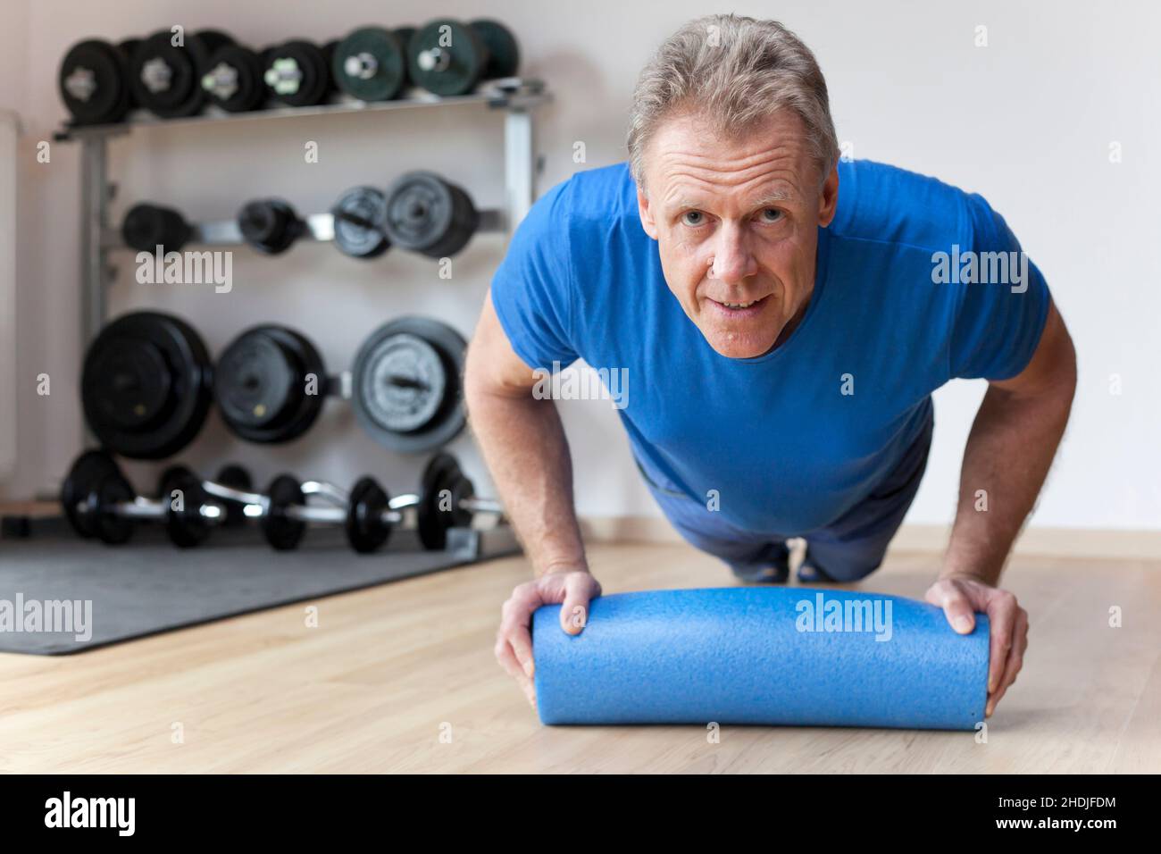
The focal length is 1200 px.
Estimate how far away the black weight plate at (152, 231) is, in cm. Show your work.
Opposite edges: (120, 227), (194, 227)
Real size ≈ 23.0 cm
Size in the image = 194 - 120 = 74 px
Distance from the camera = focal length * real size / size in the image = 1200 * 23.0 / 74 = 373.0 cm
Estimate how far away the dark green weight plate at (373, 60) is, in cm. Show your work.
Opposite edges: (368, 26), (368, 103)
Real size ≈ 22.0 cm
Size in the image = 103 - 26 = 77 px
Distance from the camera = focal length * real size / size in the image = 1200 * 22.0 / 77 = 342.9 cm
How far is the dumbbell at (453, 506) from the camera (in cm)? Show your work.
Opposite edges: (432, 456), (469, 528)
Real size ≈ 22.2 cm
Size in the image = sqrt((469 - 432)^2 + (528 - 456)^2) = 81 px
Distance from the camera = focal length * real size / size in the image = 1200 * 22.2 / 81 = 328.9 cm
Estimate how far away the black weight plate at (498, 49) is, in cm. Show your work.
Opposite edges: (490, 18), (504, 78)
Real size ≈ 18.0 cm
Size in the image = sqrt((504 - 490)^2 + (78 - 18)^2) = 62 px
Distance from the camera = focal length * real size / size in the image = 1200 * 18.0 / 62 = 348.4 cm
